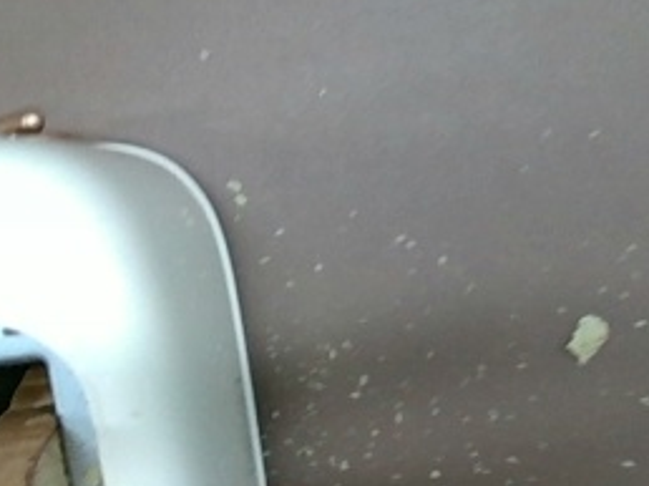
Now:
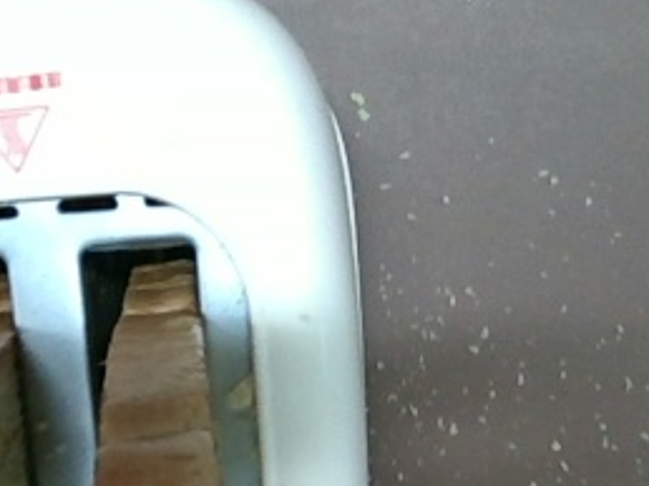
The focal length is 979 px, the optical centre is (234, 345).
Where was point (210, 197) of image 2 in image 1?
[50, 325]
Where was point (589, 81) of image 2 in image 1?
[433, 157]
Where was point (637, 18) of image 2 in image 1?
[469, 100]
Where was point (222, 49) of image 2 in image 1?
[51, 208]
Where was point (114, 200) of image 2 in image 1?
out of view
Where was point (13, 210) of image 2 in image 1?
out of view
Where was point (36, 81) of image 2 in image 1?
out of view
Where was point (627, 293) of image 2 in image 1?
[484, 336]
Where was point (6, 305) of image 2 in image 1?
out of view
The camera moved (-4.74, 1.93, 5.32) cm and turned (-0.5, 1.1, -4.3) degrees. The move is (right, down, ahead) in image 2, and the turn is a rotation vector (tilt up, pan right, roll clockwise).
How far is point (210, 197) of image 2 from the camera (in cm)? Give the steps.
Same point in image 1: (50, 325)
Lens distortion: small
With the camera's turn undone = (50, 325) rotated by (0.5, -1.1, 4.3) degrees = (33, 302)
Shift in x = 33 - 210 = -177 px
Pixels from centre = 33 - 234 = -201 px
Depth = (focal length * move right - pixels from centre * move ahead) / shift = (979 * (-4.74) - (-201) * 5.32) / (-177) = (-4640.46 - (-1069.32)) / (-177) = -3571.14 / (-177) = 20.2 cm
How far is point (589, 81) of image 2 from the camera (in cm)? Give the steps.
Same point in image 1: (433, 157)
Lens distortion: small
With the camera's turn undone = (433, 157) rotated by (0.5, -1.1, 4.3) degrees = (428, 164)
Shift in x = 428 - 589 = -161 px
Pixels from centre = 428 - 234 = 194 px
Depth = (focal length * move right - pixels from centre * move ahead) / shift = (979 * (-4.74) - 194 * 5.32) / (-161) = (-4640.46 - 1032.08) / (-161) = -5672.54 / (-161) = 35.2 cm
